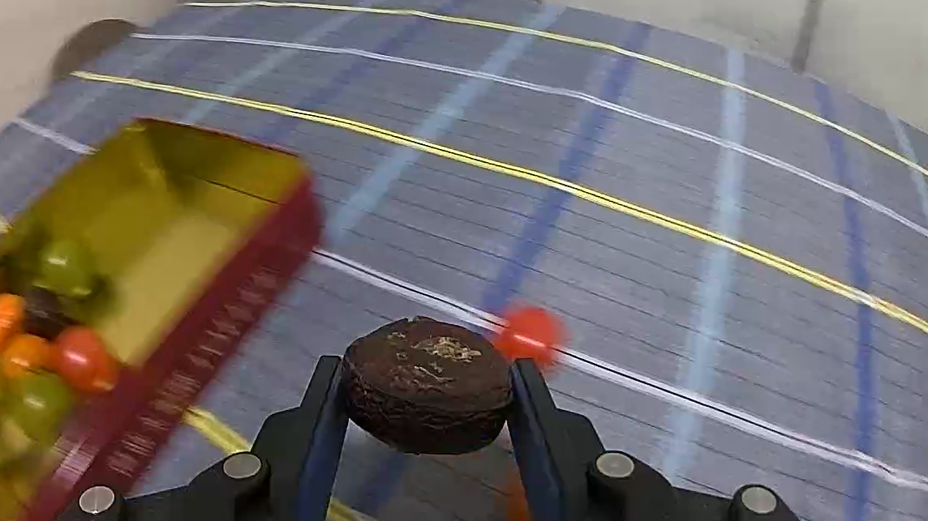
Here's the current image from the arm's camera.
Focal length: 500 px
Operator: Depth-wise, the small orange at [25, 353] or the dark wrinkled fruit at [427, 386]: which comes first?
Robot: Pretty sure it's the dark wrinkled fruit.
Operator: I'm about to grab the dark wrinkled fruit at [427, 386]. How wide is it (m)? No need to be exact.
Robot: 0.04 meters or so.
